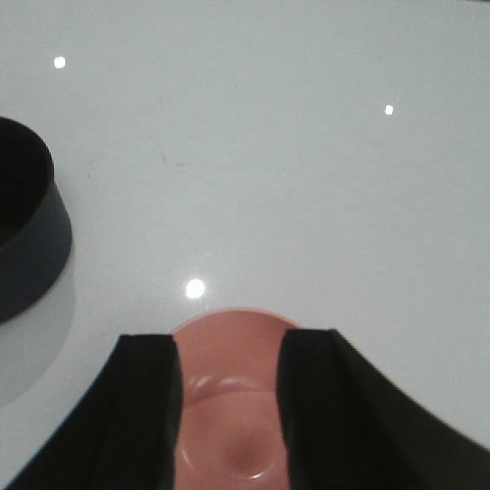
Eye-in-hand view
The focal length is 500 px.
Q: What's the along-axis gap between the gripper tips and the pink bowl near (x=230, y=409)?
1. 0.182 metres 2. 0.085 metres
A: 1
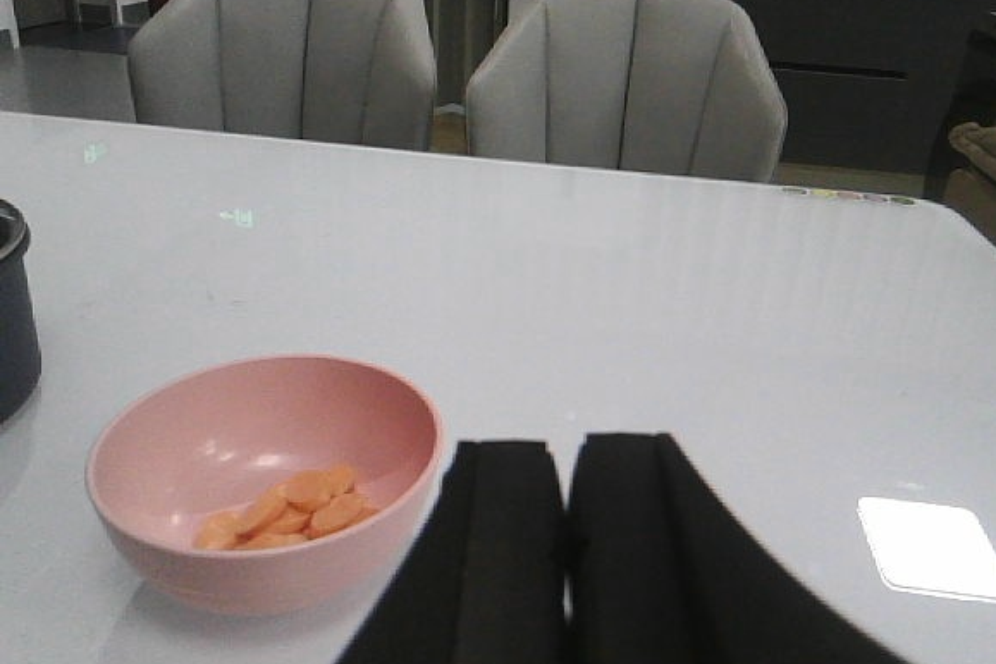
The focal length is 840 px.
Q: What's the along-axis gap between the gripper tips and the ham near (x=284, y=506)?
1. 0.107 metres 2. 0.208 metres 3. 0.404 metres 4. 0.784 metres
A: 2
